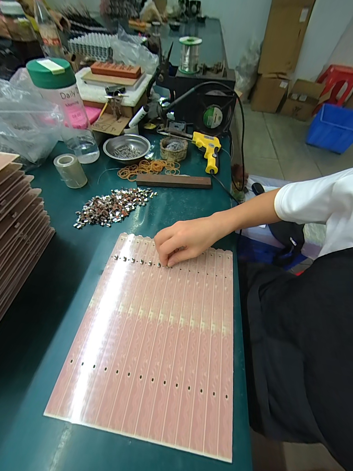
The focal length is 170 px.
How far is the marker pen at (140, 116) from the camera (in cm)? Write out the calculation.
Edges: (148, 105), (129, 127)
Real span across the line of sight ≈ 8.7 cm
Span in pixels = √((148 - 129)² + (127 - 105)²) = 29 px
Distance = focal length · real span / span in pixels = 170 · 8.7 / 29 = 51.0 cm
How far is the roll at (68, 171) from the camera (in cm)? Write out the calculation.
Edges: (62, 154), (80, 188)
Real span across the line of sight ≈ 9.4 cm
Span in pixels = √((80 - 62)² + (188 - 154)²) = 38 px
Distance = focal length · real span / span in pixels = 170 · 9.4 / 38 = 42.1 cm
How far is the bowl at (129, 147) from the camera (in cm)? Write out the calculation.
Edges: (102, 148), (150, 148)
Real span across the line of sight ≈ 13.7 cm
Span in pixels = 150 - 102 = 48 px
Distance = focal length · real span / span in pixels = 170 · 13.7 / 48 = 48.5 cm
